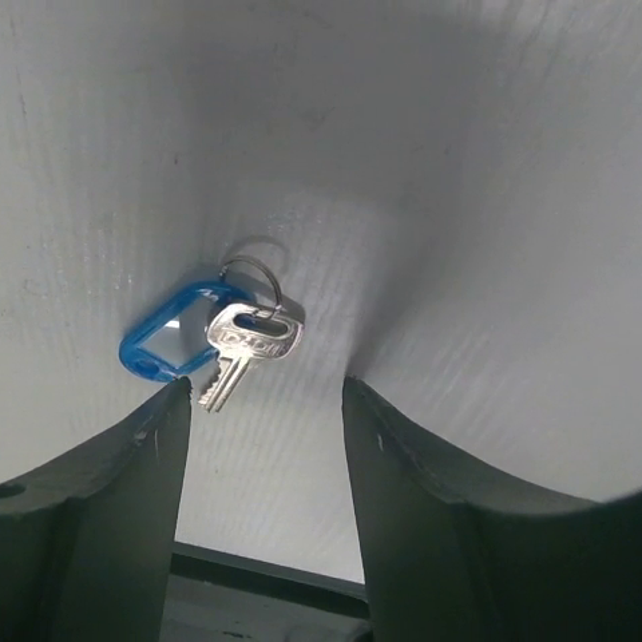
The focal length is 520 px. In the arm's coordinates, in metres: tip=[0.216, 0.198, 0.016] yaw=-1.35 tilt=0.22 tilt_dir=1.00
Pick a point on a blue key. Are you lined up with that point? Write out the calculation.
Blue key: at (142, 361)
Going straight down, the gripper lands at: (269, 371)
Error right in the image ≈ -0.039 m
Error up in the image ≈ 0.001 m
Image right, in the arm's axes = (cos(yaw), sin(yaw)) = (cos(-1.35), sin(-1.35)) = (0.219, -0.976)
Image up, in the arm's axes = (-sin(yaw), cos(yaw)) = (0.976, 0.219)
Move = error right × image right + error up × image up = -0.039 × (0.219, -0.976) + 0.001 × (0.976, 0.219) = (-0.008, 0.038) m
Goal = tip + move = (0.216, 0.198) + (-0.008, 0.038) = (0.208, 0.236) m
Length of the move = √((-0.008)² + 0.038²) = 0.039 m
Lined up (within 0.02 m)? 0.039 ≥ 0.02, so no
